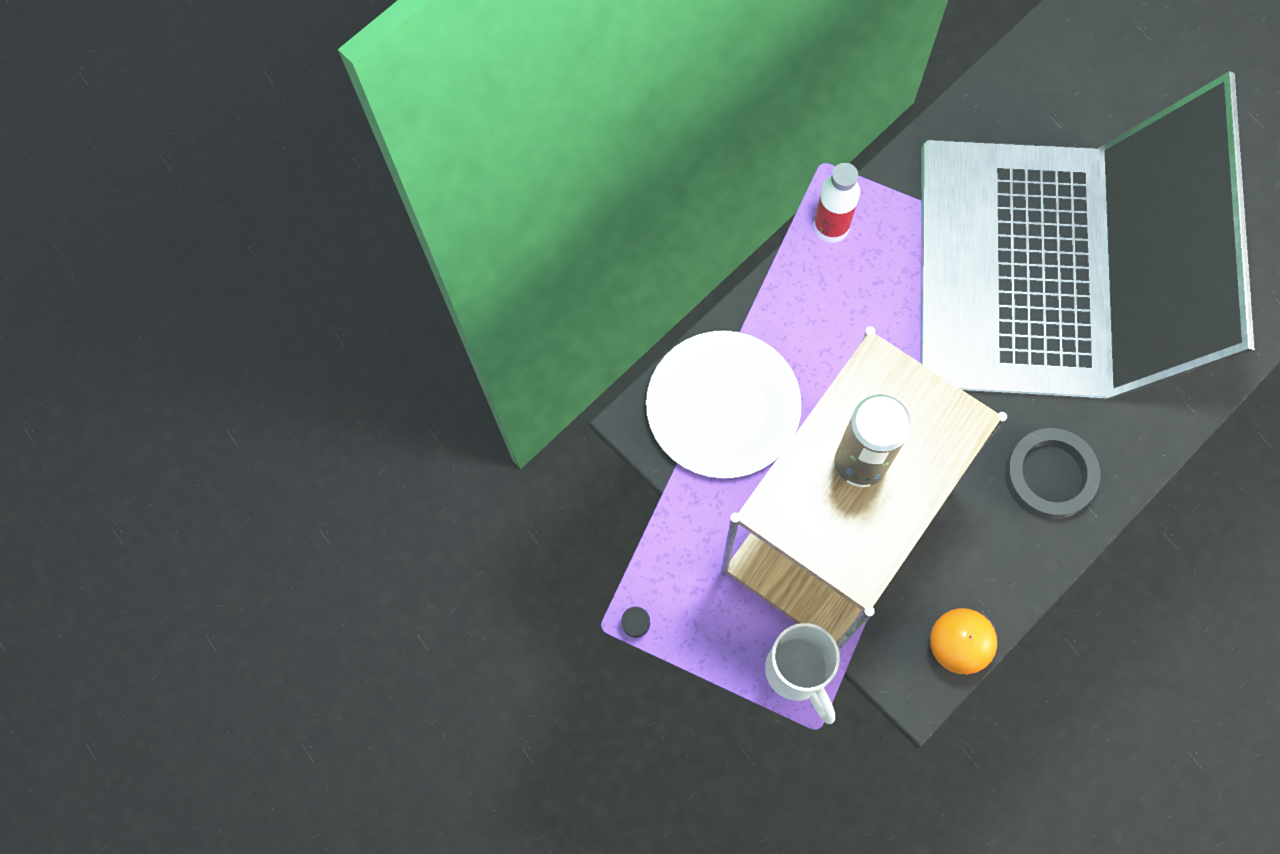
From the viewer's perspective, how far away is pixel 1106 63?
68.17 inches

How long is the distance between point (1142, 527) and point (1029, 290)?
3.092ft

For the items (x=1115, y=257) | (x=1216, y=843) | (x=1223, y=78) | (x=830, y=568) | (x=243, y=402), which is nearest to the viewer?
(x=830, y=568)

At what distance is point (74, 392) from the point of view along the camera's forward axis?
2.51 meters

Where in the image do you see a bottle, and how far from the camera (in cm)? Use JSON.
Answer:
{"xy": [837, 204], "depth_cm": 156.9}

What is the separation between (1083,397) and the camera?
1.59 meters

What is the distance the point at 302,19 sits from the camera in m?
2.74

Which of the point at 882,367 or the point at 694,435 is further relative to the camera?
the point at 694,435

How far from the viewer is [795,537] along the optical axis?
127.0 cm

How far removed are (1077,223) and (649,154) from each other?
0.57 meters

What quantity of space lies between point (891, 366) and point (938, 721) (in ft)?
1.44

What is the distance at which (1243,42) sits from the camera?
1736mm

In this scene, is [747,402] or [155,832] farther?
[155,832]

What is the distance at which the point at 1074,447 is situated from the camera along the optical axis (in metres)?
1.55

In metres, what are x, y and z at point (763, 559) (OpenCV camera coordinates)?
(0.143, 0.154, 1.530)

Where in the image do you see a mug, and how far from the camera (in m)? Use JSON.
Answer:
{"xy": [804, 666], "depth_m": 1.506}

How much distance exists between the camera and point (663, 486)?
1.58 meters

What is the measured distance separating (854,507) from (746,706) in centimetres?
111.3

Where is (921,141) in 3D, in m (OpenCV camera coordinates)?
(0.364, -0.369, 1.704)
